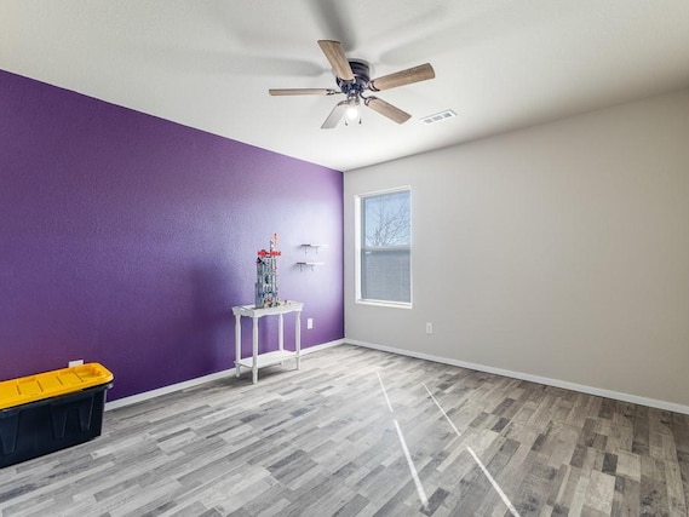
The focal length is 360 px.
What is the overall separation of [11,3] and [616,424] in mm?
4440

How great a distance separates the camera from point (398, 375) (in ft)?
11.9

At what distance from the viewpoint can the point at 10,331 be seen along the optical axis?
100 inches

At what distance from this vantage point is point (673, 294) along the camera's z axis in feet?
8.64

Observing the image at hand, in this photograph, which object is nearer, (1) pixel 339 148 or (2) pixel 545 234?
(2) pixel 545 234

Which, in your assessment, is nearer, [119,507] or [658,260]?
[119,507]

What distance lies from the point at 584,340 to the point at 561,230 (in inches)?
39.5

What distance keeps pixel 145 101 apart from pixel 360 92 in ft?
5.91

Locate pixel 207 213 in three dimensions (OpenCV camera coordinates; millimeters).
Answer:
(-1363, -450, 3619)

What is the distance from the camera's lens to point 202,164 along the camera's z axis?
11.8ft

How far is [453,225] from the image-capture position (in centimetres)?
398

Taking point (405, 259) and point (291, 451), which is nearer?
point (291, 451)

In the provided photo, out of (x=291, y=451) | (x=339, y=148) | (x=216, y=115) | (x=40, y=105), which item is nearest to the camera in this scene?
(x=291, y=451)

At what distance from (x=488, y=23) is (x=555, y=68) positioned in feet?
2.50

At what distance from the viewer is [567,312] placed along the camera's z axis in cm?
316

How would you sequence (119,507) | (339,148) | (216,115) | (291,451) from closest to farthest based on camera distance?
(119,507) < (291,451) < (216,115) < (339,148)

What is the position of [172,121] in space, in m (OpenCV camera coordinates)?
(-1.58, -1.27, 3.36)

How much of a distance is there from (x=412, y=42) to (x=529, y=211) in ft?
6.72

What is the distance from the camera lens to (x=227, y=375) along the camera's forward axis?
3727mm

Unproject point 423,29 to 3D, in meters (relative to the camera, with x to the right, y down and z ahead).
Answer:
(0.46, -1.32, 2.03)

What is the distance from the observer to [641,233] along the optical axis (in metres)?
2.77

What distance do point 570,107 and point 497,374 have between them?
2590 mm

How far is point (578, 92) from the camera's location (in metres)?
2.68
